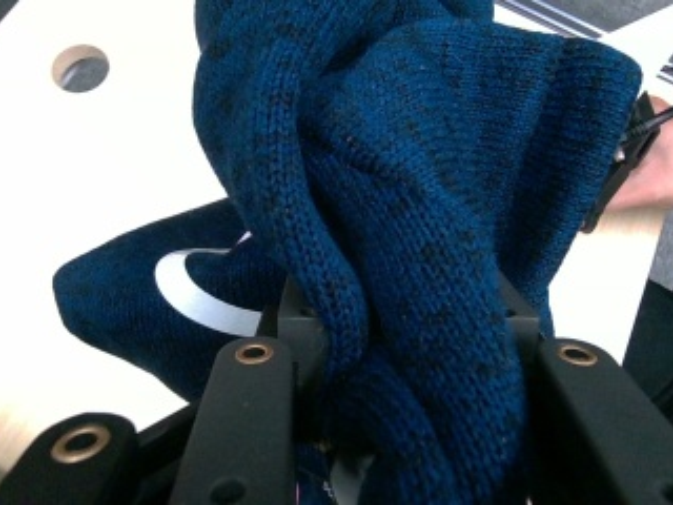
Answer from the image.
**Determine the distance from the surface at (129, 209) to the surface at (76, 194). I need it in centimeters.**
4 cm.

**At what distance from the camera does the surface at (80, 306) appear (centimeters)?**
12 cm.

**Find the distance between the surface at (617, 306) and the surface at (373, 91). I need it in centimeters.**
38 cm.

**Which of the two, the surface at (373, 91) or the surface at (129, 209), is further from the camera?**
The surface at (129, 209).

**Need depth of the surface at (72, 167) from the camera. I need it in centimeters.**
38 cm.

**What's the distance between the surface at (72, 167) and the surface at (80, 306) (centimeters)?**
31 cm.

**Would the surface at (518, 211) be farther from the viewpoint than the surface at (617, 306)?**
No.

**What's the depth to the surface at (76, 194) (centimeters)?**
37 cm.

